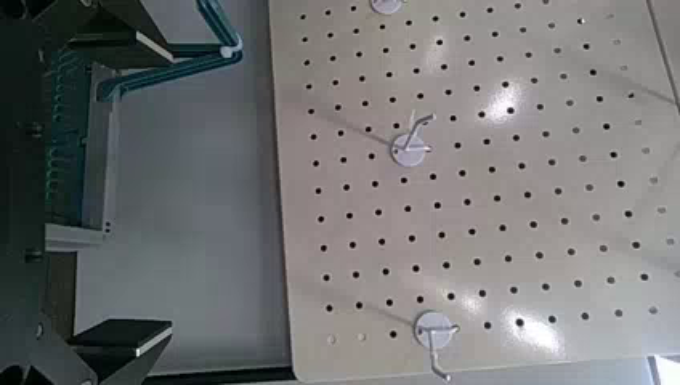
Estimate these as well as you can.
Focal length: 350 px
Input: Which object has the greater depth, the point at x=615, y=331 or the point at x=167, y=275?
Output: the point at x=167, y=275
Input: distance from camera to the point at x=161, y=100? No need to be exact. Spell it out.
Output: forty-three centimetres
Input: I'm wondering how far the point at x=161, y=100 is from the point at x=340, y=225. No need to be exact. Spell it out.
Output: twenty-eight centimetres
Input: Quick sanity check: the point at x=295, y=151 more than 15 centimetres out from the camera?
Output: yes
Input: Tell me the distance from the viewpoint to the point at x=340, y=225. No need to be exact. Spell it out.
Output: thirty-five centimetres
